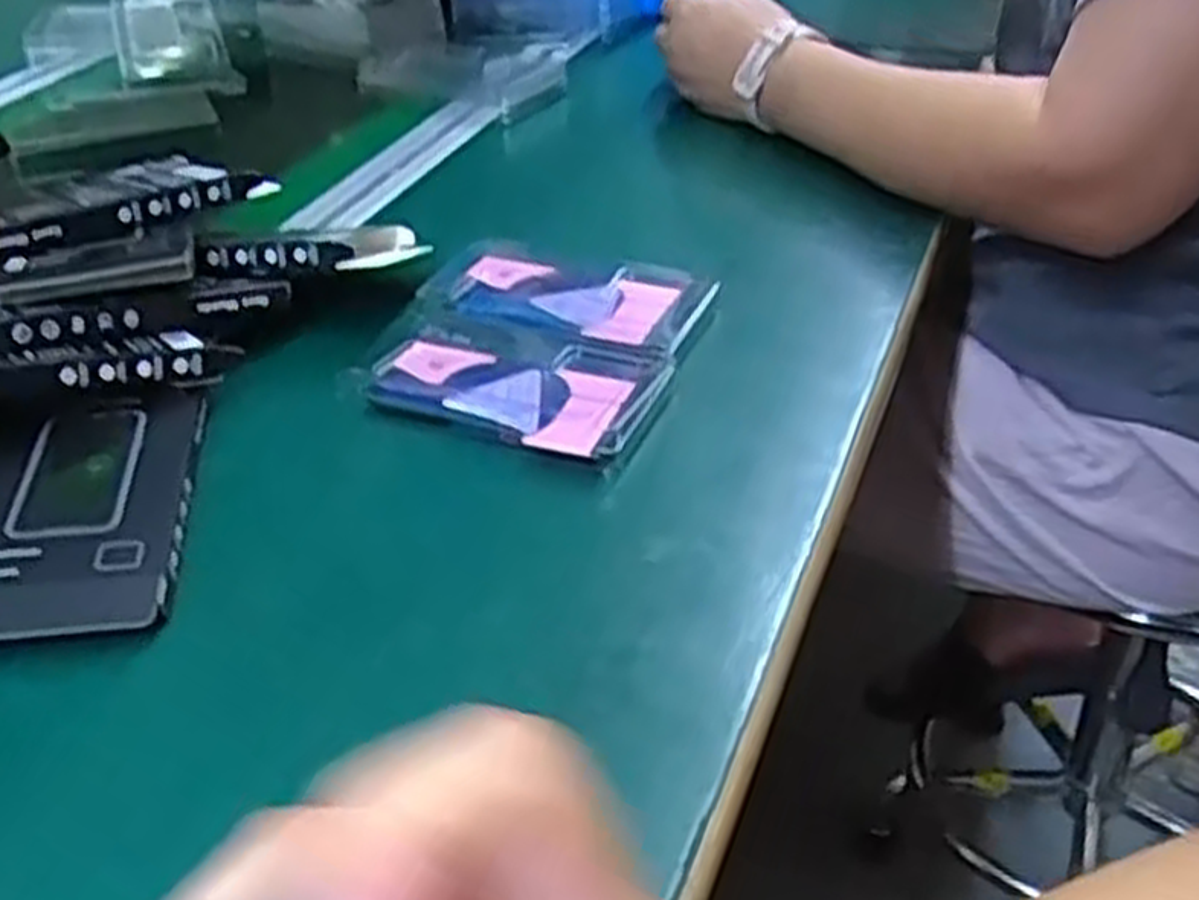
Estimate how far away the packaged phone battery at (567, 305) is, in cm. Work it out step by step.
Edge pixels: (437, 271), (702, 318)
Actual span: about 12.8 cm
Span in pixels = sqrt((702 - 437)^2 + (318 - 271)^2) = 269 px
Focal length: about 1220 px
Depth = focal length * actual span / span in pixels = 1220 * 12.8 / 269 = 58.1 cm
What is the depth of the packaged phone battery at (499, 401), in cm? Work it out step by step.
Edge pixels: (372, 359), (653, 419)
Actual span: about 12.2 cm
Span in pixels = sqrt((653 - 372)^2 + (419 - 359)^2) = 287 px
Depth = focal length * actual span / span in pixels = 1220 * 12.2 / 287 = 51.9 cm
